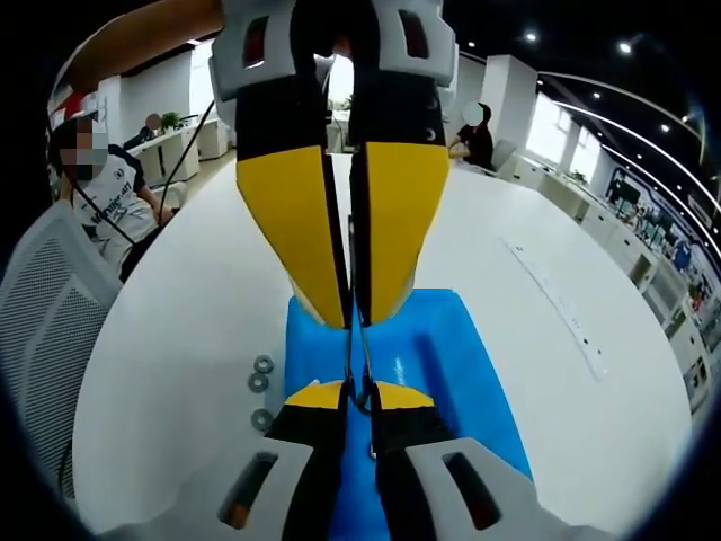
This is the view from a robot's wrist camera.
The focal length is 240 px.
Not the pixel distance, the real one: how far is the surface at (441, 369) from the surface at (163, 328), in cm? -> 25.0 cm
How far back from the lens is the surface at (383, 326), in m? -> 0.182 m
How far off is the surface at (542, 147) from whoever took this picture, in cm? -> 320.9 cm
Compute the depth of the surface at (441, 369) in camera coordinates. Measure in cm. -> 16.9 cm
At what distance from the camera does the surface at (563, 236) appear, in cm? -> 45.8 cm
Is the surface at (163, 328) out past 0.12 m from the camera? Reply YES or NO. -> YES
